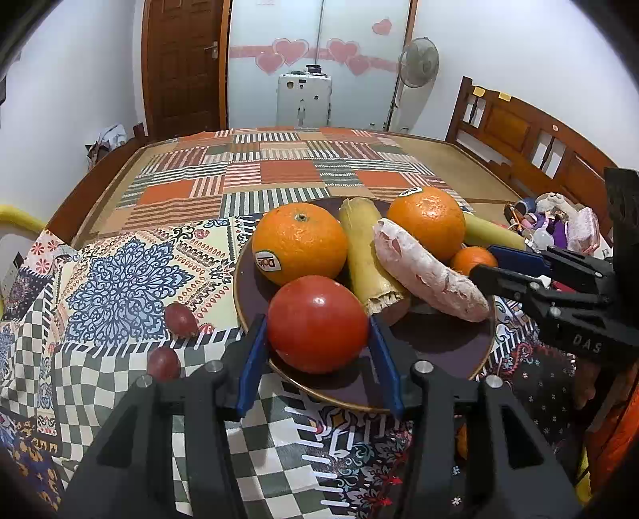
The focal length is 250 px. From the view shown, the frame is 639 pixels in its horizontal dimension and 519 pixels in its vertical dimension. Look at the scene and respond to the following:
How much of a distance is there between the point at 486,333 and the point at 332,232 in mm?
127

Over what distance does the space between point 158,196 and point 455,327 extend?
75.9 centimetres

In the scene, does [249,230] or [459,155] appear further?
[459,155]

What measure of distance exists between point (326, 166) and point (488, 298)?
726 millimetres

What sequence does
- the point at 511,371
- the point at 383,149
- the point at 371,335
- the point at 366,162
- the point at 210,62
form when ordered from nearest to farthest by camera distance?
the point at 371,335, the point at 511,371, the point at 366,162, the point at 383,149, the point at 210,62

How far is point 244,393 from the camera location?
0.065m

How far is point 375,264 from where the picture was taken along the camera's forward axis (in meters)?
0.147

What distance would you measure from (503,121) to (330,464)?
1603 mm

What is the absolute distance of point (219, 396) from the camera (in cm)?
6.2

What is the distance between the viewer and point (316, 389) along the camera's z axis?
10.7 centimetres

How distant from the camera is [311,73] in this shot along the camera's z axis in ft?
4.479

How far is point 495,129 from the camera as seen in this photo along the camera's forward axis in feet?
3.338

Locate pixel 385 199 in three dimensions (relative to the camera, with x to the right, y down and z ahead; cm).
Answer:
(18.6, -16.8, 67.3)

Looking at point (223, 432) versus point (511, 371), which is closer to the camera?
point (223, 432)

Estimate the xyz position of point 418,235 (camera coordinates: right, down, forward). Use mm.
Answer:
(70, -16, 166)

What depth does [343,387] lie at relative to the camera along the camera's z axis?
112 millimetres

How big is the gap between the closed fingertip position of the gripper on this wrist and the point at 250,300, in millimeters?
47

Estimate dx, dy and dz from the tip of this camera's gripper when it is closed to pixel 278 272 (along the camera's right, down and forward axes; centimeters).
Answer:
(-2.4, -2.6, 1.2)

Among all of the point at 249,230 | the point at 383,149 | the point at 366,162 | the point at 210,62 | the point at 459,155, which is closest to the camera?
the point at 249,230

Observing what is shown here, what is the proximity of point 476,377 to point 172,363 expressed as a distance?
0.202 metres

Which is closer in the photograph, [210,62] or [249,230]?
[249,230]

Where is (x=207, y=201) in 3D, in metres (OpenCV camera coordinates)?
(-0.298, -0.149, 0.586)

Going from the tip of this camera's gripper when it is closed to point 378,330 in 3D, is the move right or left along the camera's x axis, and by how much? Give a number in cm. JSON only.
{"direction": "right", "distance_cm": 2.5}

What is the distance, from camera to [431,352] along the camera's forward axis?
138 millimetres

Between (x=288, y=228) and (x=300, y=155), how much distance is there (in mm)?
780

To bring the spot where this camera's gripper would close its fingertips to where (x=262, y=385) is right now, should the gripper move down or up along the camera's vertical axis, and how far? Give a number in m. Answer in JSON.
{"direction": "down", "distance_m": 0.040}

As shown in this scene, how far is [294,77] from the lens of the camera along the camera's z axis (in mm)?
1288
